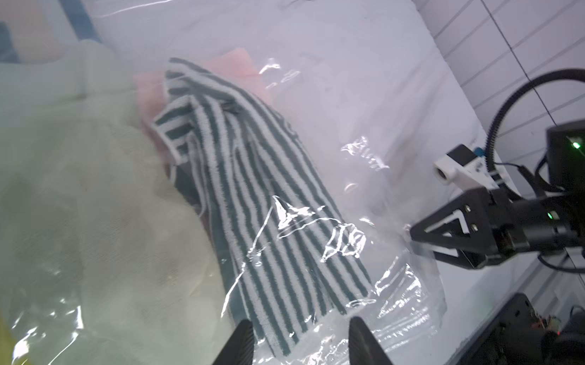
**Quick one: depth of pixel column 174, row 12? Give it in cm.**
33 centimeters

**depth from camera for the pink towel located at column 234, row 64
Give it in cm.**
34 centimeters

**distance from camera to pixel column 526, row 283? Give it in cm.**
45 centimeters

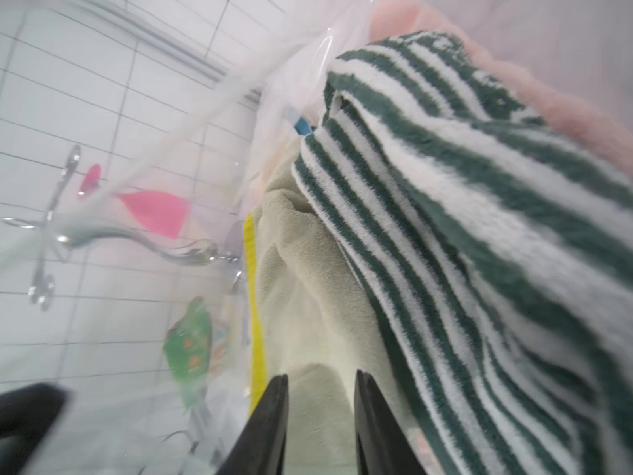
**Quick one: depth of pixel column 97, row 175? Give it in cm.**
55 centimeters

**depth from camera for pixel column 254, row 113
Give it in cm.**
74 centimeters

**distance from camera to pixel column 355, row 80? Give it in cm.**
12 centimeters

